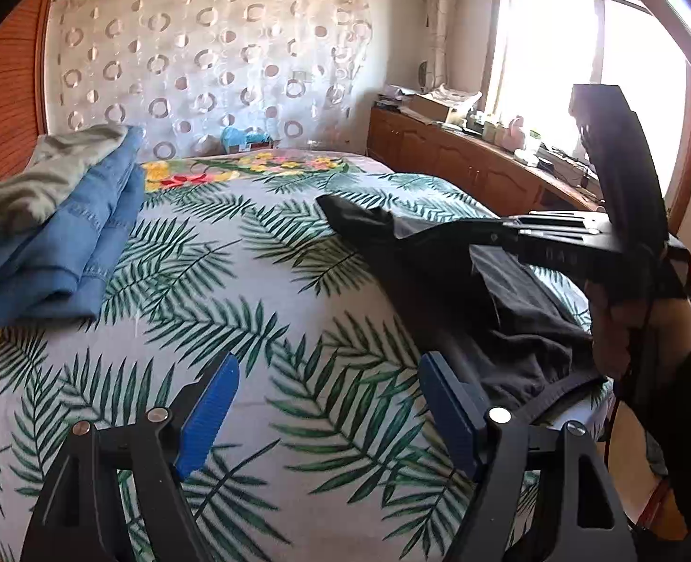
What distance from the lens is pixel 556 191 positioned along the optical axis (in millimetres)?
1035

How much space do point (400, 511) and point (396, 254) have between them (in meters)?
0.213

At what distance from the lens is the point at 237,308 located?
0.719 ft

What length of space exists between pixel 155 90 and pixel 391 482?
2.220m

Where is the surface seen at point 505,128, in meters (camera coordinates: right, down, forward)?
(1.003, -0.938, 1.436)

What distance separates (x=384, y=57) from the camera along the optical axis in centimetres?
181.4

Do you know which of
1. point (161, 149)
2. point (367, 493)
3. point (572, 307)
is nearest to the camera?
point (367, 493)

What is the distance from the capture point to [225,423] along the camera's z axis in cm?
14.7

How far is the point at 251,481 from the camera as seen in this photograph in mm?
124

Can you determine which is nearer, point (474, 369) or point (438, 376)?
point (438, 376)

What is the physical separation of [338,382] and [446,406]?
103 mm

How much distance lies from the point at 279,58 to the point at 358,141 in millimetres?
940

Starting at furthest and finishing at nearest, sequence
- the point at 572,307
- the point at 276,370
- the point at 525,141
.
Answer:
1. the point at 525,141
2. the point at 572,307
3. the point at 276,370

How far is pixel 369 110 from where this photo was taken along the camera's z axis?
6.826 feet

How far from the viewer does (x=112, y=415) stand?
0.417 ft

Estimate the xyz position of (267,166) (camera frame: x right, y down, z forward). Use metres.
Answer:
(-0.334, -0.502, 1.182)

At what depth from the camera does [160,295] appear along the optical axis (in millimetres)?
214

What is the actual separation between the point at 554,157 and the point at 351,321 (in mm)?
1739

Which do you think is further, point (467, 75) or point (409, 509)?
point (467, 75)

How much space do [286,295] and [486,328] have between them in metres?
0.171

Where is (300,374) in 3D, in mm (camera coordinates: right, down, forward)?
(-29, 62, 184)

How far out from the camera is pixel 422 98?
5.571 ft

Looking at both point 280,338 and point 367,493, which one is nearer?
point 367,493
